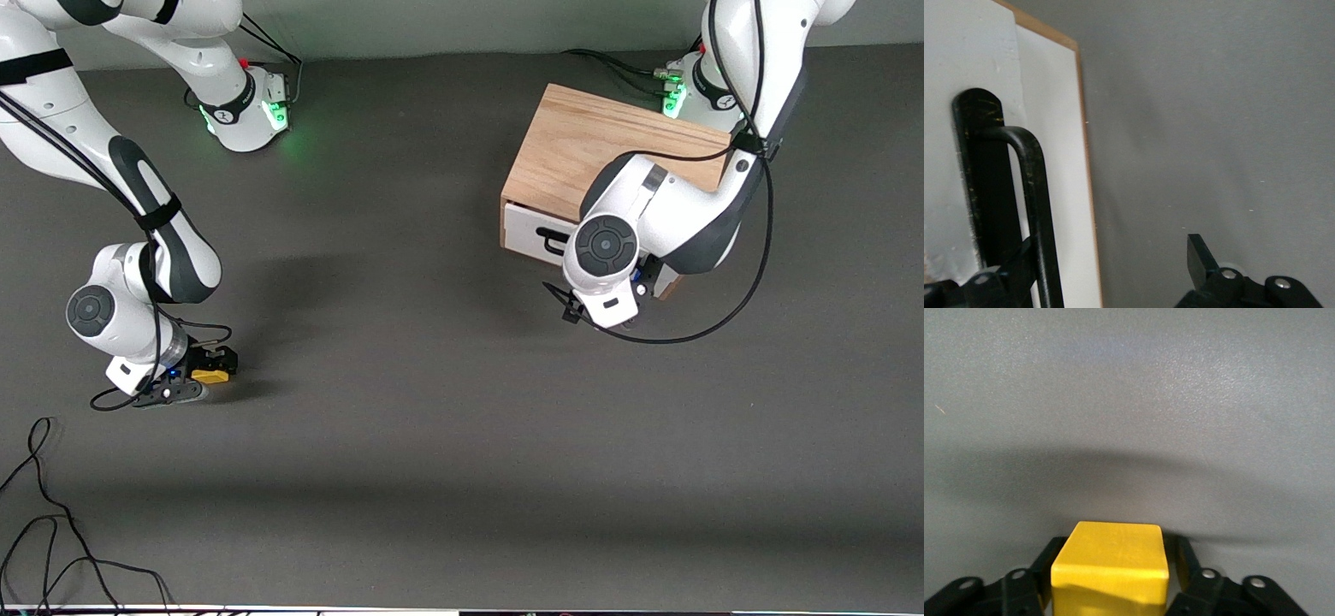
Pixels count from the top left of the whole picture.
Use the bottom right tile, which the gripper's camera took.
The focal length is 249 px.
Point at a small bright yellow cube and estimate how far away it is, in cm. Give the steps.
Pixel: (1110, 564)
Opposite edges: (1051, 568), (1168, 568)
Span in pixels = 1168 - 1051 = 117 px
True span ≈ 4.9 cm
Distance = focal length × true span / span in pixels = 249 × 4.9 / 117 = 10.4 cm
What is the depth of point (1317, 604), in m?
0.156
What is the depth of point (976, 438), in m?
0.141
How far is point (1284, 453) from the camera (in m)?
0.142
